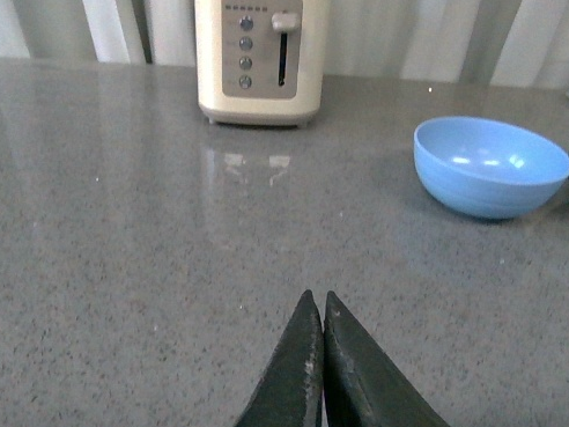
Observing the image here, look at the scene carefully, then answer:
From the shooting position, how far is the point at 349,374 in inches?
2.94

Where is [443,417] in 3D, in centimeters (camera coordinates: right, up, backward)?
(8.5, -10.9, -25.0)

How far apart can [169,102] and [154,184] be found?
0.767 feet

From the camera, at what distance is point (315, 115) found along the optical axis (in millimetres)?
565

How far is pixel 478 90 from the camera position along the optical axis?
752 mm

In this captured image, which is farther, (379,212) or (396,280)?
(379,212)

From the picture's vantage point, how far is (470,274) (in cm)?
35.1

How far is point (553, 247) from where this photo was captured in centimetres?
38.9

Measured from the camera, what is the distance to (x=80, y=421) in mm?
232

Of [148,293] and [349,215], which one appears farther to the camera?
[349,215]

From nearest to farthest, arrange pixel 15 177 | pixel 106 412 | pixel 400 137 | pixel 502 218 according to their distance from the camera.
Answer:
pixel 106 412, pixel 502 218, pixel 15 177, pixel 400 137

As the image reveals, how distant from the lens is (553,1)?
70.1 centimetres

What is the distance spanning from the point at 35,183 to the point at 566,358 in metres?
0.449

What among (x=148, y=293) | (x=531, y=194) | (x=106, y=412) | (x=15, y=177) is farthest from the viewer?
(x=15, y=177)

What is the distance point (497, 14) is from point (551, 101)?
0.530 feet

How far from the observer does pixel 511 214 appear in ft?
1.271

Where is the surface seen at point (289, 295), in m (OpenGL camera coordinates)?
(0.003, -0.057, -0.320)

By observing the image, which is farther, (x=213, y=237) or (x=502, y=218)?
(x=502, y=218)

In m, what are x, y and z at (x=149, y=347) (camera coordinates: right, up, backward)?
(-0.081, -0.081, -0.275)

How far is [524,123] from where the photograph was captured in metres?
0.642

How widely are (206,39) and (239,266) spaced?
0.283 meters

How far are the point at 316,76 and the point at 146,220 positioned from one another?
0.266 meters

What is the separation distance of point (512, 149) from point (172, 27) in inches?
21.56
